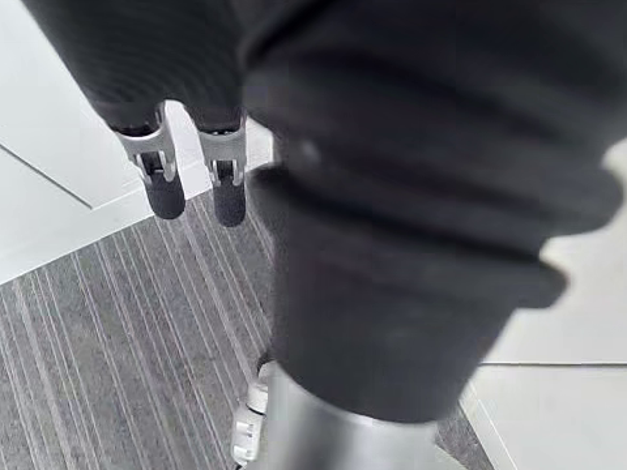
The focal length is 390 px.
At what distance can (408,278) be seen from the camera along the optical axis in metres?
0.062

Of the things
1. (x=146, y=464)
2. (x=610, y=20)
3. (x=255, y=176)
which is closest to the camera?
(x=610, y=20)

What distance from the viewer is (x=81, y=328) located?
616mm

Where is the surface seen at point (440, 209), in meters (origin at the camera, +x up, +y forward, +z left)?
(0.004, 0.063, -0.020)

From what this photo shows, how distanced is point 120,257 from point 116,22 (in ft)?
2.095

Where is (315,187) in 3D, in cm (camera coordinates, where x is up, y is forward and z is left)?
(0.8, 6.4, 0.0)

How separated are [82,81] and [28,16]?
282 millimetres

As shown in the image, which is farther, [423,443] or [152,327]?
[152,327]

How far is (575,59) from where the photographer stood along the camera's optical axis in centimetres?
5.4

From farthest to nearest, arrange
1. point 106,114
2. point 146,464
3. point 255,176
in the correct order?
point 146,464 > point 106,114 > point 255,176

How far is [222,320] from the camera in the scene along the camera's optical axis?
60.7 cm

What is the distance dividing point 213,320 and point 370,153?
1.934 feet

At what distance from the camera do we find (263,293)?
61.5cm

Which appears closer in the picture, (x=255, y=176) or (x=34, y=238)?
(x=255, y=176)

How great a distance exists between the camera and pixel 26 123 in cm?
38.7

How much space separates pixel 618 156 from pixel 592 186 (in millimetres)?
114

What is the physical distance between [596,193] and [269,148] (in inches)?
20.46

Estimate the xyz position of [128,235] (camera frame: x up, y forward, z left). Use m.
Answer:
(-0.001, 0.645, 0.306)

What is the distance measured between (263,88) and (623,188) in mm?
72

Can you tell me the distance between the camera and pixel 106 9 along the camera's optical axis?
0.067 m

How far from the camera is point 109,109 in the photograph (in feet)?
0.325

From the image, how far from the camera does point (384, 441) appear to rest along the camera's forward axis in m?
0.084

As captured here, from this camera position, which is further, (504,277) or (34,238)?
(34,238)
